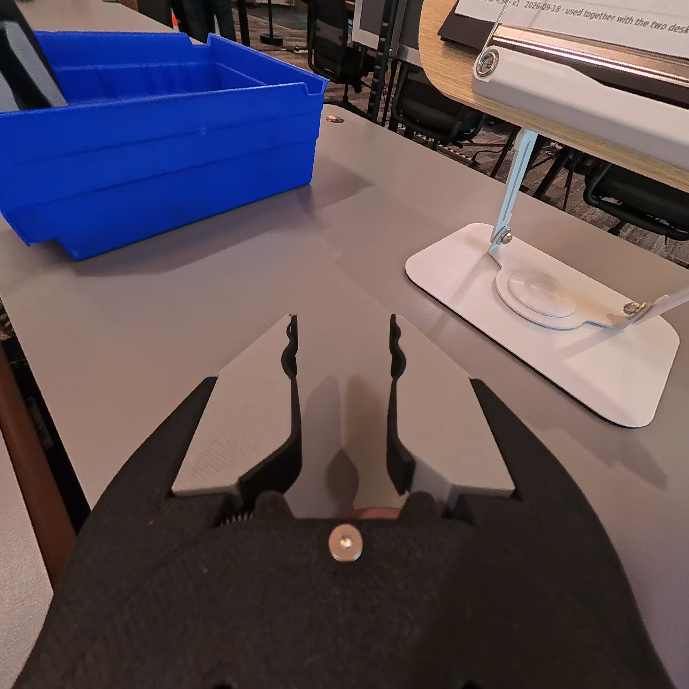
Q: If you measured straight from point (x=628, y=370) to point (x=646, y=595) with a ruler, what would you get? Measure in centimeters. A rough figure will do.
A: Approximately 16 centimetres.
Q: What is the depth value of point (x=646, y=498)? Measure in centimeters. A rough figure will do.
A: Approximately 18 centimetres.
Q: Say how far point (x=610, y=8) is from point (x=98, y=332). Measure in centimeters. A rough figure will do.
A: Approximately 34 centimetres.
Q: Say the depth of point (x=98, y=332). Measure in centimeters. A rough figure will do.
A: Approximately 20 centimetres.
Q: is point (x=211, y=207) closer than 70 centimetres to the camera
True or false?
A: True.
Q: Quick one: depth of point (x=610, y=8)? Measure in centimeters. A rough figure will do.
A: Approximately 14 centimetres.
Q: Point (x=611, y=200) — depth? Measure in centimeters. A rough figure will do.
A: Approximately 150 centimetres.
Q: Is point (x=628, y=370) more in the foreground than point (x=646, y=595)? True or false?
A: False.
